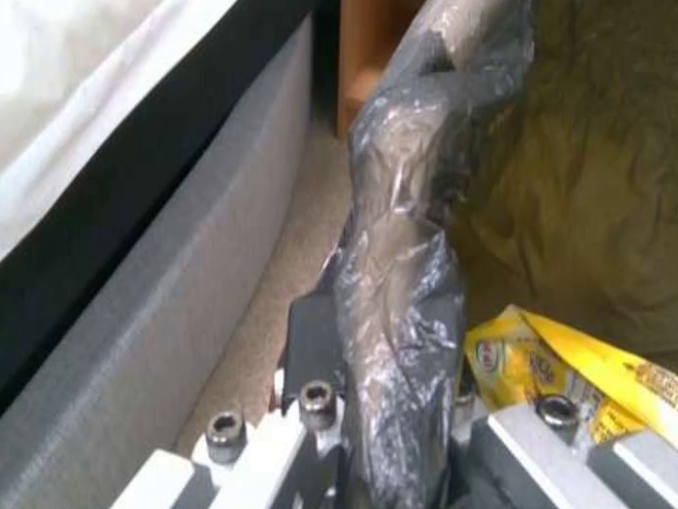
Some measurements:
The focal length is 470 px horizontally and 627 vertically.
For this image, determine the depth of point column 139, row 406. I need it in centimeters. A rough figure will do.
46
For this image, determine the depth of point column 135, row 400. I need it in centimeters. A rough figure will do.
45
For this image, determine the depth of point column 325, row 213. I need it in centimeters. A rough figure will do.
78
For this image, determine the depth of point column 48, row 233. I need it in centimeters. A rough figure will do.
36
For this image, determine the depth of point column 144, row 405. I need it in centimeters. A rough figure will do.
47
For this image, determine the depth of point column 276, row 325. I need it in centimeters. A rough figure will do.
67
